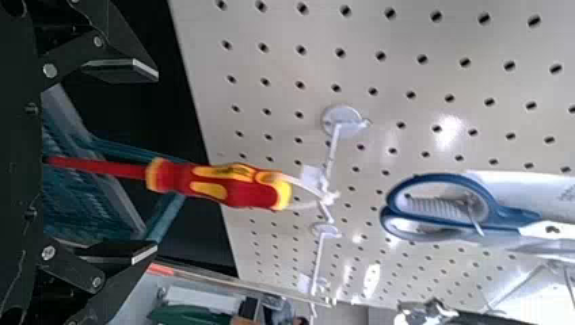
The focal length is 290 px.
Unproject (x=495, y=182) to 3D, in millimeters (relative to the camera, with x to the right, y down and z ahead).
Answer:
(122, 12, 170)

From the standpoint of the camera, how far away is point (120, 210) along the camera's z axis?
1.248 feet

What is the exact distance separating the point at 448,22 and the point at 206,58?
0.583ft

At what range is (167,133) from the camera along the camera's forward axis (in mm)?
343

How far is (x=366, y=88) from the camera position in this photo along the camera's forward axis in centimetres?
23.2

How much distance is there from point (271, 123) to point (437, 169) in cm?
16.2

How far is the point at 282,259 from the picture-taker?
17.69 inches

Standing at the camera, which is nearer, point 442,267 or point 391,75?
point 391,75

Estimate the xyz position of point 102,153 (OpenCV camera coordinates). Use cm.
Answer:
(-20.2, -0.8, 31.7)

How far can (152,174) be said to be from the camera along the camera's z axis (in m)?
0.204

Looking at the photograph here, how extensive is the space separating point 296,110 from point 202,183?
106mm

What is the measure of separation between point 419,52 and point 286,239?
290 mm

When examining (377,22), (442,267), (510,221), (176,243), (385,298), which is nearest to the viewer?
(510,221)

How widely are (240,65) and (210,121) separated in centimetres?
6.9

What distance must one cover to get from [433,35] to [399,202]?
0.116 meters

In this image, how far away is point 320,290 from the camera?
496 millimetres

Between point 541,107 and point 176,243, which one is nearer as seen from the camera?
point 541,107

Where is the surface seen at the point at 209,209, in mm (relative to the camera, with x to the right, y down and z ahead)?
(-117, 72, 439)

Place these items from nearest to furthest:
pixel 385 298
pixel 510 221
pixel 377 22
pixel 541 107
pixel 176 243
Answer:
pixel 510 221, pixel 377 22, pixel 541 107, pixel 385 298, pixel 176 243

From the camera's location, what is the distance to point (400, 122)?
24.9cm

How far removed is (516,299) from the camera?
42.2 centimetres

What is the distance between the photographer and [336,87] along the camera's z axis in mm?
239

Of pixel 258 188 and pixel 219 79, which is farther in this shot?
pixel 219 79
